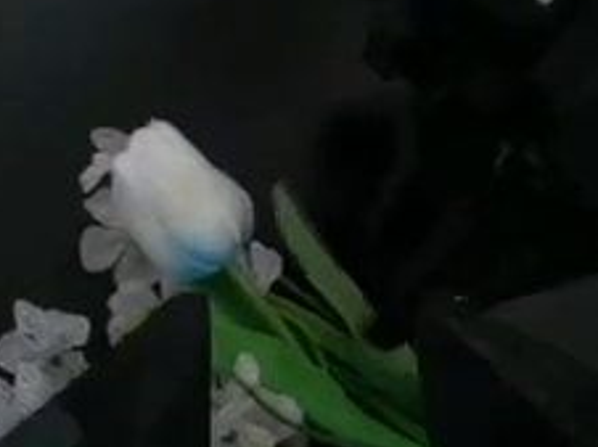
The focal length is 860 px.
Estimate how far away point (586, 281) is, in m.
0.355
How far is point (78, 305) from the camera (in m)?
0.294
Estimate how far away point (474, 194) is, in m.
0.268
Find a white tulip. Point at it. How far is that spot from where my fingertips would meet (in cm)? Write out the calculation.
Where the fingertips would meet: at (320, 337), depth ≈ 11.0 cm
White tulip: at (186, 207), depth ≈ 24.8 cm
Forward = object depth - fingertip depth = 24.8 - 11.0 = 13.8 cm
Right of the fingertips ≈ -2.6 cm
Down from the fingertips ≈ -1.3 cm
Distance = √(forward² + right² + down²) = √(13.8² + (-2.6)² + (-1.3)²) = 14.1 cm
